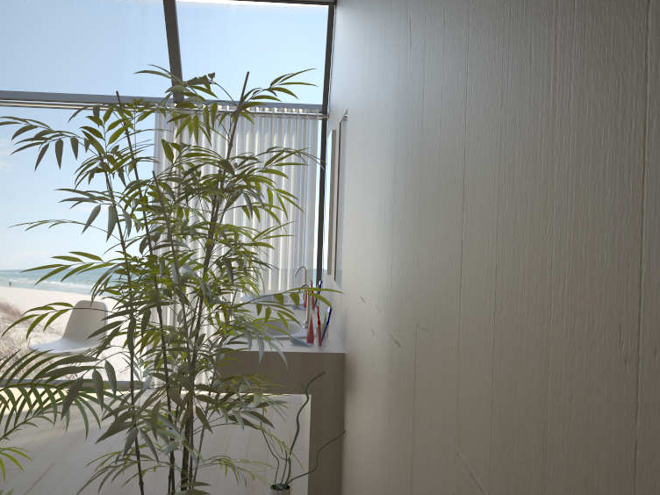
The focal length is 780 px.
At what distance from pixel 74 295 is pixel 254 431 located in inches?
465

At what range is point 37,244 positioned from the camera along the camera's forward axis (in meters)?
15.4

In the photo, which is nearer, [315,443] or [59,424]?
[315,443]

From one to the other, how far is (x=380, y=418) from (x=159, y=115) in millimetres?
4193

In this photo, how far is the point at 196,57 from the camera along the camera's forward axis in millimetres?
15827

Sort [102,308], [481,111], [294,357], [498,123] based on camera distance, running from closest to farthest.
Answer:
[498,123] → [481,111] → [294,357] → [102,308]

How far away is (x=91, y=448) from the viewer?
441cm

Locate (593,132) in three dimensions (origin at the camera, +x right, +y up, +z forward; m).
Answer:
(0.21, 0.09, 0.60)

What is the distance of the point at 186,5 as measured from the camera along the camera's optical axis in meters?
15.8

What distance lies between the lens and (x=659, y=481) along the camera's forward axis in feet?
1.58

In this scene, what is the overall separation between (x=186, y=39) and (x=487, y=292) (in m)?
15.8

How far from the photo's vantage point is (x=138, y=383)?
7.25 feet

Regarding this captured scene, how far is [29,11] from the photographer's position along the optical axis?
15.1 m

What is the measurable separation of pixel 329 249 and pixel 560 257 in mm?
3990

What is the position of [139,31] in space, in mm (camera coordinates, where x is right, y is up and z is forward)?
(-3865, 4402, 15675)

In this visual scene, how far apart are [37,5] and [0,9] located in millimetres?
673

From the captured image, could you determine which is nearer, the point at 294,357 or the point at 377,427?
the point at 377,427

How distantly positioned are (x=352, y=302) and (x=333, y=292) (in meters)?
1.31

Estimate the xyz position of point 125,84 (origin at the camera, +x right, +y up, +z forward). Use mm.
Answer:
(-4152, 3302, 15689)

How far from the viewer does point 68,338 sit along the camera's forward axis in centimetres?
550

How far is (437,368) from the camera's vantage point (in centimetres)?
122

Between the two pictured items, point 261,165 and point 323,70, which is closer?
point 261,165

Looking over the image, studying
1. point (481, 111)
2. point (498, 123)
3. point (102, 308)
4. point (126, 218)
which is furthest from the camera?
point (102, 308)
